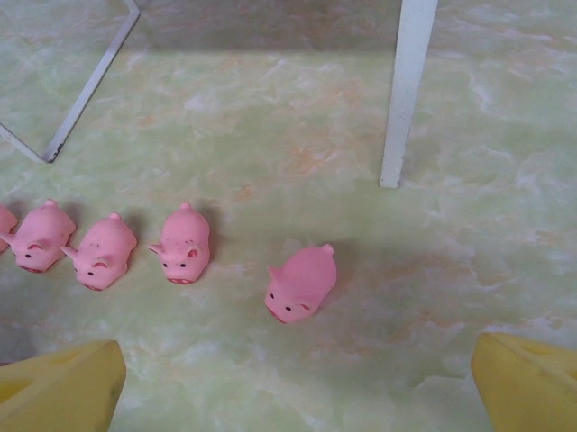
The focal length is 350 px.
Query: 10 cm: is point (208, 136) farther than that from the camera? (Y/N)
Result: Y.
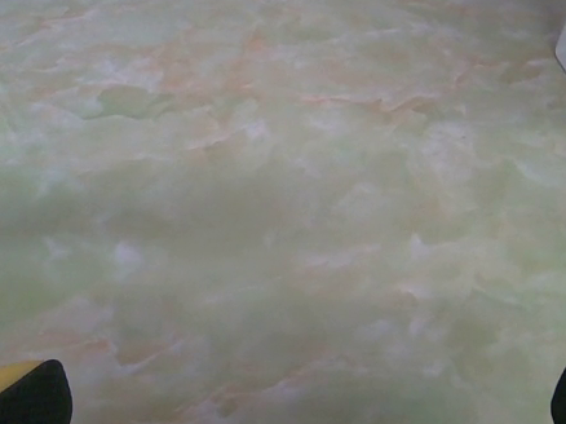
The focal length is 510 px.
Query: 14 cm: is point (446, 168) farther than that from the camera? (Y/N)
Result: Y.
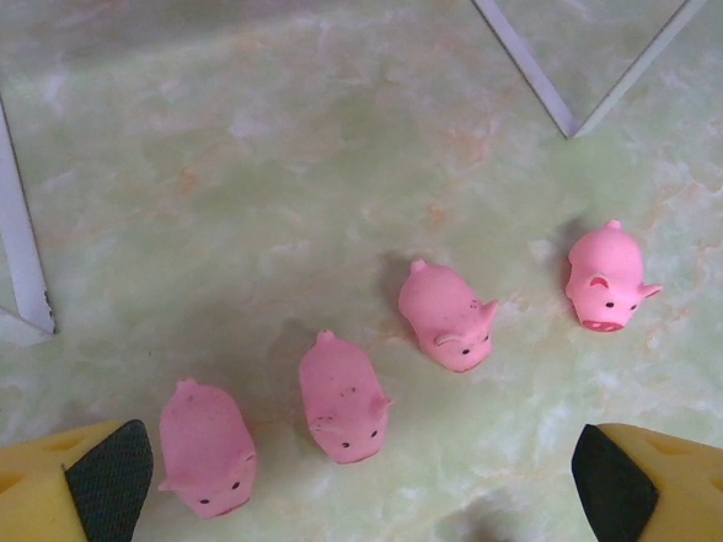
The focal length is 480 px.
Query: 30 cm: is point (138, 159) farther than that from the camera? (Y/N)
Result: N.
